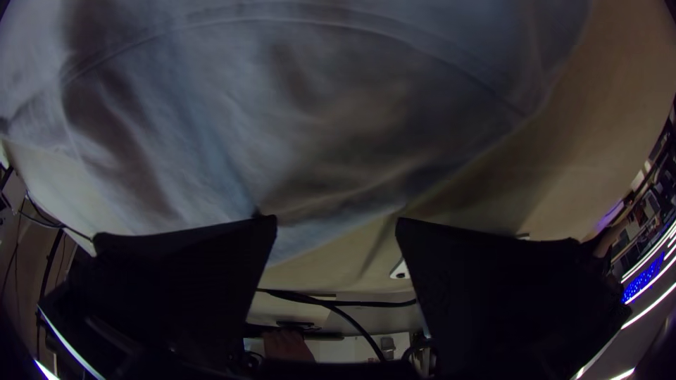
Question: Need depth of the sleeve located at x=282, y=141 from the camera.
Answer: 77 mm

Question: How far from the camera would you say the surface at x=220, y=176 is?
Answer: 88 mm

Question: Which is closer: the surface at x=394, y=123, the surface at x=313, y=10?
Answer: the surface at x=313, y=10

